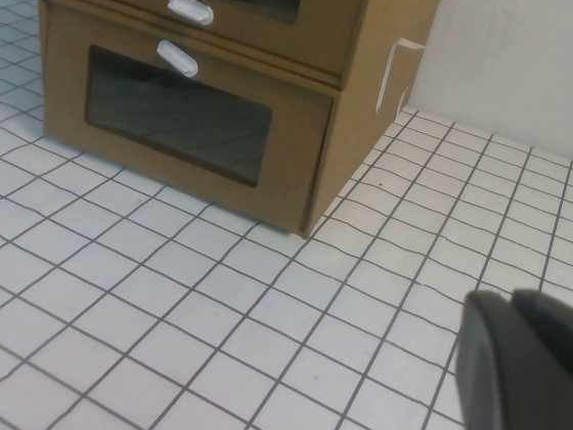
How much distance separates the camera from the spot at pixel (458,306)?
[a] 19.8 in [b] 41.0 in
[a]

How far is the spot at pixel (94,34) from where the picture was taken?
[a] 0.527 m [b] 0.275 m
[a]

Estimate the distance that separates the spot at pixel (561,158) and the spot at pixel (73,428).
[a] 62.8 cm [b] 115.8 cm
[a]

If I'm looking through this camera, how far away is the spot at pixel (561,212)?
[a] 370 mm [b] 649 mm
[b]

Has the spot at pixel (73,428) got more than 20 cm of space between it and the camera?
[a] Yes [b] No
[a]

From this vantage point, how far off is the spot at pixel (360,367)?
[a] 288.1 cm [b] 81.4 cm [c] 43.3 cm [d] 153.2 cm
[c]

